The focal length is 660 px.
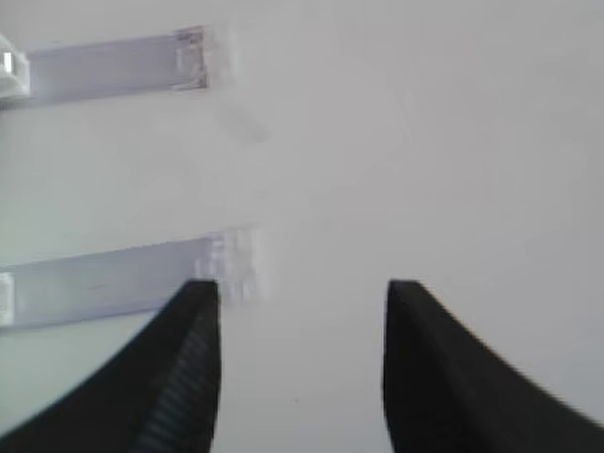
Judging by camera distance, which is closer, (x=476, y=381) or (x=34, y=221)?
(x=476, y=381)

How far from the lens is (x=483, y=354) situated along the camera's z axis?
9.2 centimetres

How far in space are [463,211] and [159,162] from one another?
16.6 centimetres

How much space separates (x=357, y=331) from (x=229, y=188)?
0.333ft

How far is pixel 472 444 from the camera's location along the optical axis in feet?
0.234

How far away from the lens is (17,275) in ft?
1.143

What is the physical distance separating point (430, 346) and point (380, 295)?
0.248 m

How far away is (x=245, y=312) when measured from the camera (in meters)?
0.340

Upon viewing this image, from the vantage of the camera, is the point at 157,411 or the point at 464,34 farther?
the point at 464,34

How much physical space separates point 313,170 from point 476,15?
0.135 m

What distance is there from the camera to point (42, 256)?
351 millimetres

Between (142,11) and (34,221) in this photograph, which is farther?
(142,11)

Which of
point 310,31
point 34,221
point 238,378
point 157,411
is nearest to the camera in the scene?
point 157,411

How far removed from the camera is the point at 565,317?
33.4cm

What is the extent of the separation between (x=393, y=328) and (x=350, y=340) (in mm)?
227

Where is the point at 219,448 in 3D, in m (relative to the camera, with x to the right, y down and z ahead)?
(-0.039, 0.105, 0.324)

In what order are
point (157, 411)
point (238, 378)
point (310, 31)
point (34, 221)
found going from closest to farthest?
point (157, 411), point (238, 378), point (34, 221), point (310, 31)

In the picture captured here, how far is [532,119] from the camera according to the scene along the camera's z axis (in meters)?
0.363

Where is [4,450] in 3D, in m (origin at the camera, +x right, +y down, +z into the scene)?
(-0.030, 0.022, 0.069)

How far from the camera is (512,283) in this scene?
0.339 metres

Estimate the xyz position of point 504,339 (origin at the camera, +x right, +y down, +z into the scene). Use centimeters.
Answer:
(9.9, 5.5, 33.2)

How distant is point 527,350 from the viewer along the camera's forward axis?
0.330 meters

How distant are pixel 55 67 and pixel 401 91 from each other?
199 mm
